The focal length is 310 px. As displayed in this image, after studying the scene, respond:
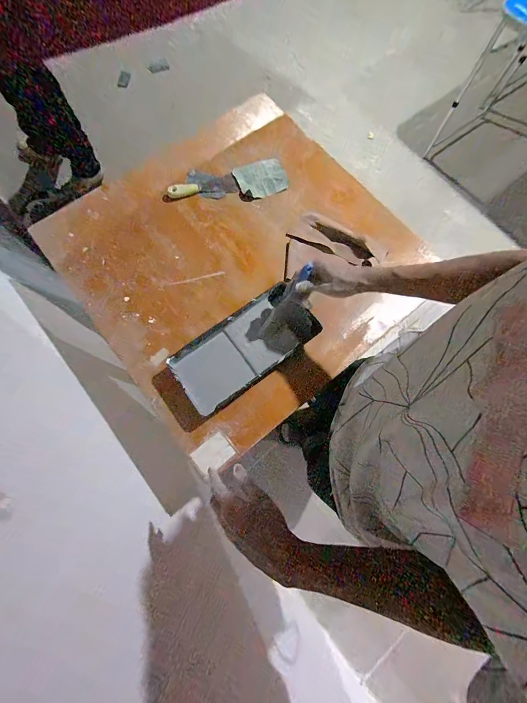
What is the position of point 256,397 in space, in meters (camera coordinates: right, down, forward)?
(-0.016, 0.105, 0.692)

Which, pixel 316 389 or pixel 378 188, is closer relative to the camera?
pixel 316 389

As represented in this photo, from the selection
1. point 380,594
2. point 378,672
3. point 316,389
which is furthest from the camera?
point 378,672

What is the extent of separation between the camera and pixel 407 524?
32.1 cm

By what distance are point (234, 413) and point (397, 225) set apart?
63.8 cm

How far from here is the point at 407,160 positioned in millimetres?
1860

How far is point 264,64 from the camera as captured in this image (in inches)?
65.71

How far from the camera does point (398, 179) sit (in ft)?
6.309

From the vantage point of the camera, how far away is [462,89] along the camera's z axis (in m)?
1.759

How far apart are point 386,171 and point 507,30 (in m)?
0.718

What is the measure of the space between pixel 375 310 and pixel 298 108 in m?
1.844

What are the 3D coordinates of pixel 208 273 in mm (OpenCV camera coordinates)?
(-138, -197, 767)

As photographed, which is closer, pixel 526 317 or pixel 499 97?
pixel 526 317

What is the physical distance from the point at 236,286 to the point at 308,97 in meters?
1.816

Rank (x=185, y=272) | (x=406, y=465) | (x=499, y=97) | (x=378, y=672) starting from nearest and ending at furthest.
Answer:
(x=406, y=465) → (x=185, y=272) → (x=378, y=672) → (x=499, y=97)

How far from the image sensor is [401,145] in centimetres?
185.3

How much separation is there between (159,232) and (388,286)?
1.905ft

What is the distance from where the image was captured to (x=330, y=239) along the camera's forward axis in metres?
0.789

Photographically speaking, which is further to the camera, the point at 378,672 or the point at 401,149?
the point at 401,149

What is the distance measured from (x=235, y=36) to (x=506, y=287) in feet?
6.755

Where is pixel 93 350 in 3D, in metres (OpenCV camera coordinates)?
(-0.546, -0.005, 0.981)

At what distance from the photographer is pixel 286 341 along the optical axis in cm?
69.3

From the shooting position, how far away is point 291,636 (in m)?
0.937
